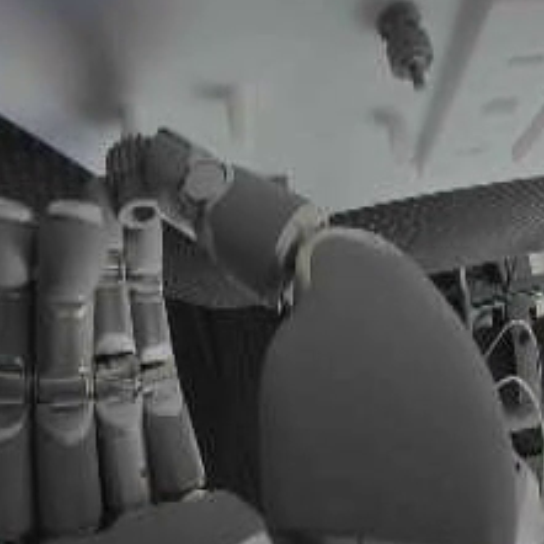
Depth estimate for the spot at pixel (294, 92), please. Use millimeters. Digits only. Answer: 123
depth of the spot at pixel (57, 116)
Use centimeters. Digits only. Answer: 10
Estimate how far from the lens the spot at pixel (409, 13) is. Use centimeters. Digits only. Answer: 9
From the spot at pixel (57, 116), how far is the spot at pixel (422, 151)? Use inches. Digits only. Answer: 7
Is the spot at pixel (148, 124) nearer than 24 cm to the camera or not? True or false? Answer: true
